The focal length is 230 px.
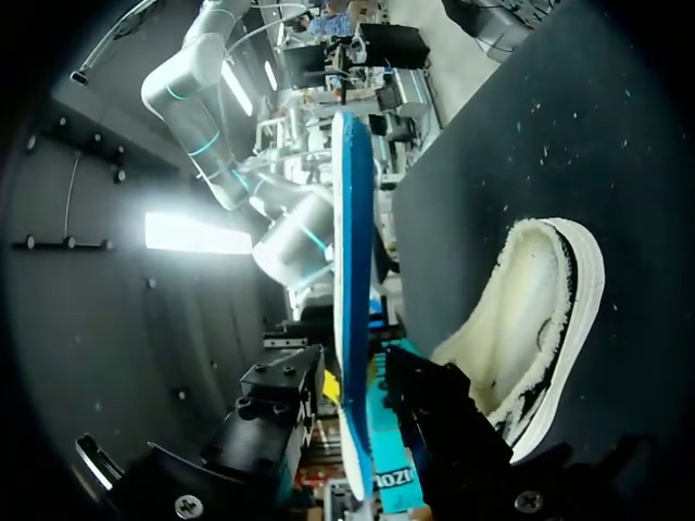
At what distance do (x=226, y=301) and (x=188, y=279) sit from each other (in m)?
1.136

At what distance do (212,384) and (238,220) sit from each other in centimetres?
299.9

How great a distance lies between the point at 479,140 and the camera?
198 mm

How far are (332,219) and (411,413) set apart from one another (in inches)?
12.73

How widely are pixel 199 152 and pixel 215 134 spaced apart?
0.062m

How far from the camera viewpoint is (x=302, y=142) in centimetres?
158.5

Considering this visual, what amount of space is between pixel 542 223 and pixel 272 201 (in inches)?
18.37

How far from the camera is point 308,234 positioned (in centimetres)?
35.8

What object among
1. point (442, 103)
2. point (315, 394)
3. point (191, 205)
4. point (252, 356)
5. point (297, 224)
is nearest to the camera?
point (315, 394)

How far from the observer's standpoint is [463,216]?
274 mm

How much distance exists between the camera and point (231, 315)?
150.38 inches

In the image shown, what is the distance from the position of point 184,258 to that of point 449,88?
3520mm

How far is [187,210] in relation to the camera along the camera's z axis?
237.7cm

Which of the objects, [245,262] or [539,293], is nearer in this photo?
[539,293]

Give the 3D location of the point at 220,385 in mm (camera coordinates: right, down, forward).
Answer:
(-2242, 2002, 3001)

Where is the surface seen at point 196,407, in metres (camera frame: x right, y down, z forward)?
(-2.238, 1.990, 2.199)

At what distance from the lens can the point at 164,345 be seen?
193.6 centimetres

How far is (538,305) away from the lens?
134 mm

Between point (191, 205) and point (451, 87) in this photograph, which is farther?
point (191, 205)

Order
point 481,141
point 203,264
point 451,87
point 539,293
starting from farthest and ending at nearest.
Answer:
point 203,264 > point 451,87 > point 481,141 > point 539,293

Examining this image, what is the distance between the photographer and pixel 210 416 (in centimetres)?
245.1

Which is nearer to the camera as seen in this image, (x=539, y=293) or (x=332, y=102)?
(x=539, y=293)

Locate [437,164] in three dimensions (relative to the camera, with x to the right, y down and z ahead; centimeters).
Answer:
(13.0, -16.1, 32.0)
